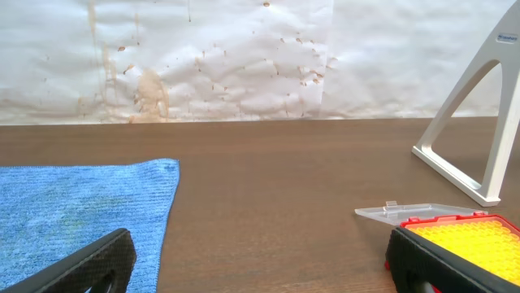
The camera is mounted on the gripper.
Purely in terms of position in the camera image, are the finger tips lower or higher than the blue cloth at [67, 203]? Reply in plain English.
The finger tips are lower in the camera image.
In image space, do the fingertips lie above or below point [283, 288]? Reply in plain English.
The fingertips appear above point [283, 288] in the image.
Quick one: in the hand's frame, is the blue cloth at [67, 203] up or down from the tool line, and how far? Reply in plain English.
The gripper's vertical error to the blue cloth at [67, 203], expressed in its own frame, is 0.149 metres down.
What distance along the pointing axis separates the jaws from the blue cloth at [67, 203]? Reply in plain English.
The gripper's remaining advance to be level with the blue cloth at [67, 203] is 0.191 metres.
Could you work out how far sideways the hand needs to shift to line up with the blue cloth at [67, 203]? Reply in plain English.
In the left-right direction, the blue cloth at [67, 203] is displaced from the claw by 0.262 metres left.
